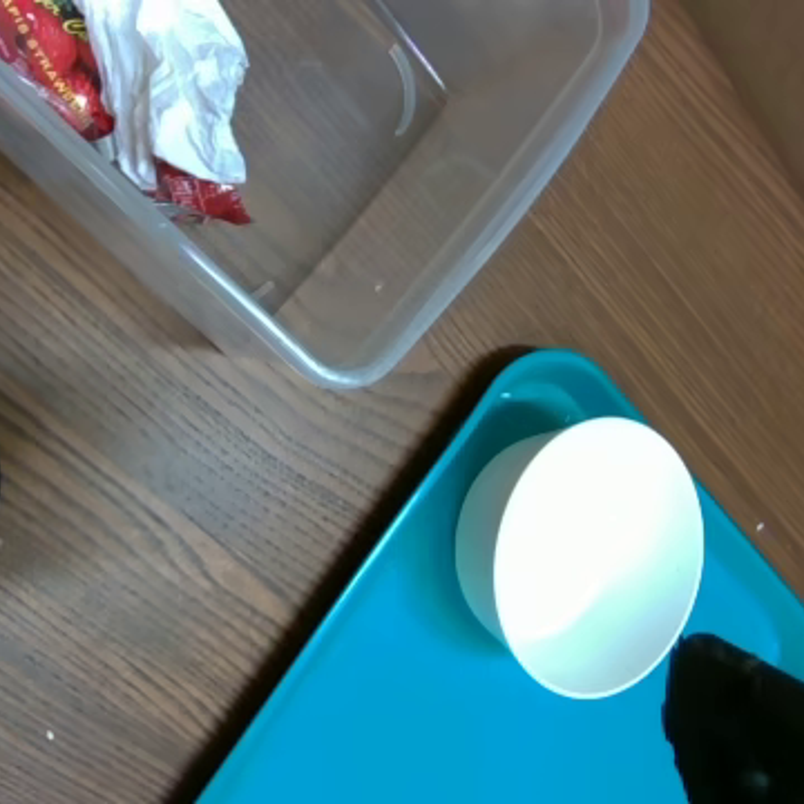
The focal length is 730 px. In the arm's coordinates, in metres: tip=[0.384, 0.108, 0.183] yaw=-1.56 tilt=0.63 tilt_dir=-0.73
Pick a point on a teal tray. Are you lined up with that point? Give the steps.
Teal tray: pixel (403, 718)
Going straight down, the gripper lands at: (94, 489)
Offset right in the image: about 0.134 m
Offset up in the image: about -0.107 m
Image right, in the arm's axes = (cos(yaw), sin(yaw)) = (cos(-1.56), sin(-1.56)) = (0.011, -1.000)
Image up, in the arm's axes = (-sin(yaw), cos(yaw)) = (1.000, 0.011)
Move = offset right * image right + offset up * image up = 0.134 * (0.011, -1.000) + (-0.107) * (1.000, 0.011) = (-0.106, -0.135) m
Target = tip + move = (0.384, 0.108) + (-0.106, -0.135) = (0.278, -0.027) m
Distance to move = sqrt((-0.106)^2 + (-0.135)^2) = 0.172 m
Lined up (within 0.02 m)? 0.172 >= 0.02, so no
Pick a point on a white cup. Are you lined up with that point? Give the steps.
White cup: pixel (581, 521)
Going straight down, the gripper lands at: (94, 489)
Offset right in the image: about 0.220 m
Offset up in the image: about -0.022 m
Image right, in the arm's axes = (cos(yaw), sin(yaw)) = (cos(-1.56), sin(-1.56)) = (0.011, -1.000)
Image up, in the arm's axes = (-sin(yaw), cos(yaw)) = (1.000, 0.011)
Move = offset right * image right + offset up * image up = 0.220 * (0.011, -1.000) + (-0.022) * (1.000, 0.011) = (-0.020, -0.220) m
Target = tip + move = (0.384, 0.108) + (-0.020, -0.220) = (0.364, -0.112) m
Distance to move = sqrt((-0.020)^2 + (-0.220)^2) = 0.221 m
Lined up (within 0.02 m)? 0.221 >= 0.02, so no
